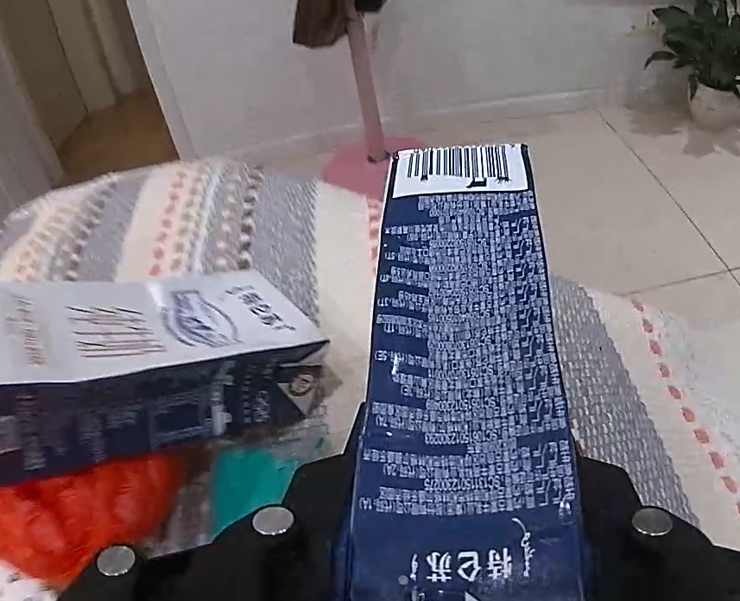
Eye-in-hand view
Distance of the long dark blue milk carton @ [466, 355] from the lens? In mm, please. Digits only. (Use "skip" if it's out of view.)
93
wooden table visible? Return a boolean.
False
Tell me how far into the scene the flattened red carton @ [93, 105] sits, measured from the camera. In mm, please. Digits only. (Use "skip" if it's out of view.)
skip
